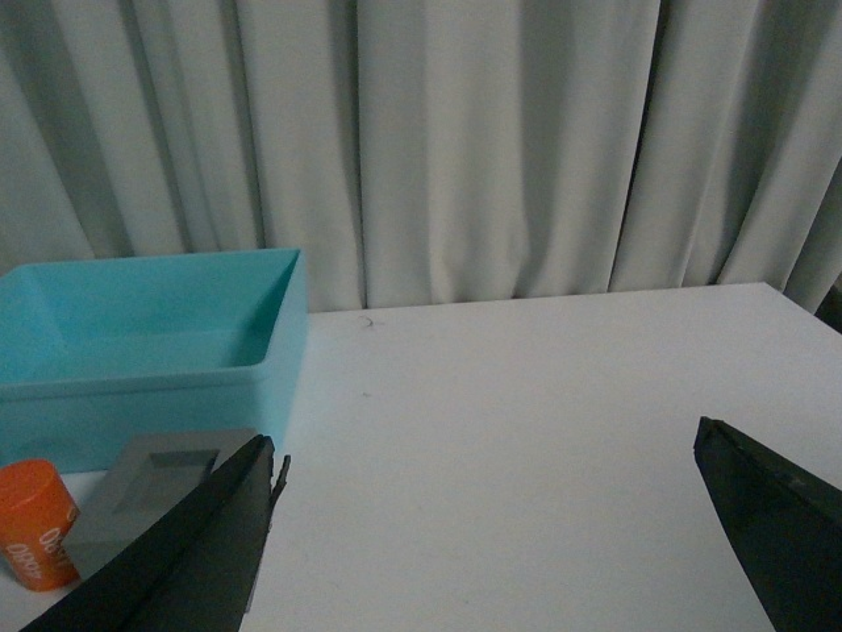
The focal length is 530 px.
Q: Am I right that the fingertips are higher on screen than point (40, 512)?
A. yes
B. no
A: A. yes
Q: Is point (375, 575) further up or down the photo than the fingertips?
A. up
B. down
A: B. down
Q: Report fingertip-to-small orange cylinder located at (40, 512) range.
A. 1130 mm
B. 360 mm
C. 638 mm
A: B. 360 mm
